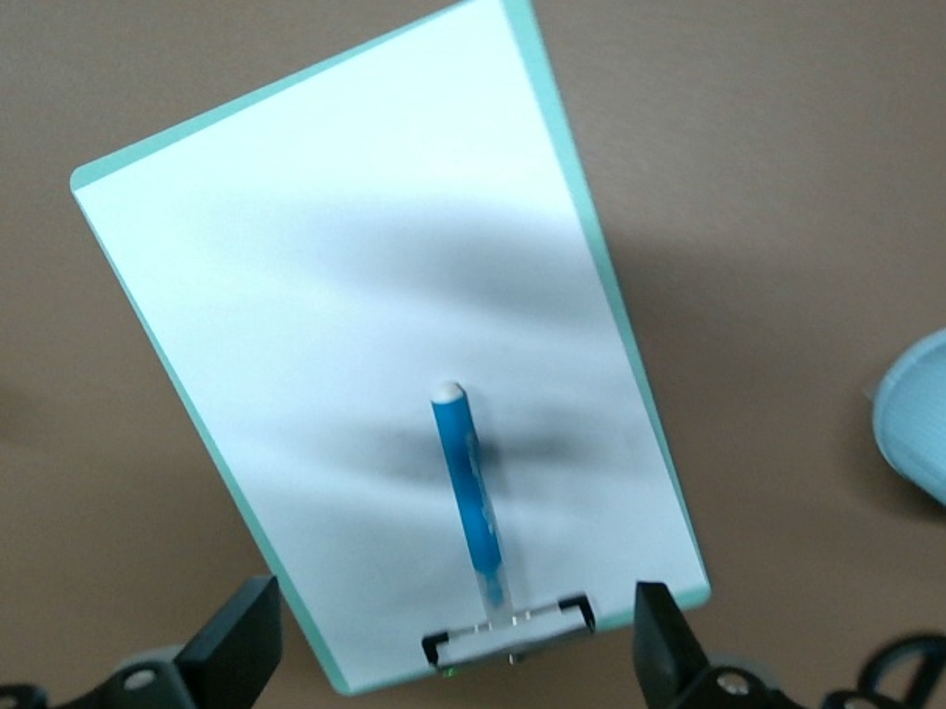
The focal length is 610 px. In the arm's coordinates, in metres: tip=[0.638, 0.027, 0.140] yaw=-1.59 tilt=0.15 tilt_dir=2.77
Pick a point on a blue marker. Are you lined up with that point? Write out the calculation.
Blue marker: pixel (452, 412)
Spot straight below the gripper: (492, 425)
Gap right in the image ≈ -0.018 m
Gap up in the image ≈ 0.011 m
Image right, in the arm's axes = (cos(yaw), sin(yaw)) = (cos(-1.59), sin(-1.59)) = (-0.019, -1.000)
Image up, in the arm's axes = (-sin(yaw), cos(yaw)) = (1.000, -0.019)
Move = gap right * image right + gap up * image up = -0.018 * (-0.019, -1.000) + 0.011 * (1.000, -0.019) = (0.011, 0.018) m
New position = tip + move = (0.638, 0.027) + (0.011, 0.018) = (0.649, 0.045) m
Length of the move = sqrt(0.011^2 + 0.018^2) = 0.021 m
Lined up (within 0.02 m)? 0.021 >= 0.02, so no
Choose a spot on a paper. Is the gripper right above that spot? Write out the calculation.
Paper: pixel (368, 232)
Spot straight below the gripper: (492, 425)
Gap right in the image ≈ -0.056 m
Gap up in the image ≈ 0.093 m
Image right, in the arm's axes = (cos(yaw), sin(yaw)) = (cos(-1.59), sin(-1.59)) = (-0.019, -1.000)
Image up, in the arm's axes = (-sin(yaw), cos(yaw)) = (1.000, -0.019)
Move = gap right * image right + gap up * image up = -0.056 * (-0.019, -1.000) + 0.093 * (1.000, -0.019) = (0.094, 0.054) m
New position = tip + move = (0.638, 0.027) + (0.094, 0.054) = (0.732, 0.081) m
Length of the move = sqrt(0.094^2 + 0.054^2) = 0.108 m
Lined up (within 0.02 m)? 0.108 >= 0.02, so no
